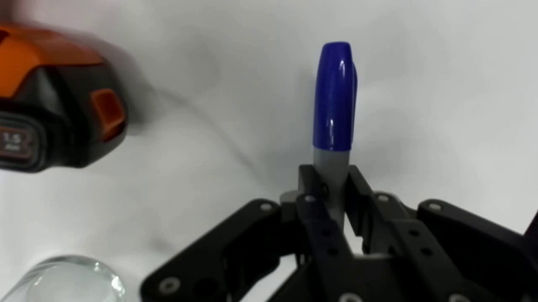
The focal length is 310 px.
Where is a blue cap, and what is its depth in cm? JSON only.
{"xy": [337, 72], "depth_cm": 13.5}
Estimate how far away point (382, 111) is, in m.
0.207
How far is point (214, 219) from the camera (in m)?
0.227
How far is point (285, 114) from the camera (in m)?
0.201
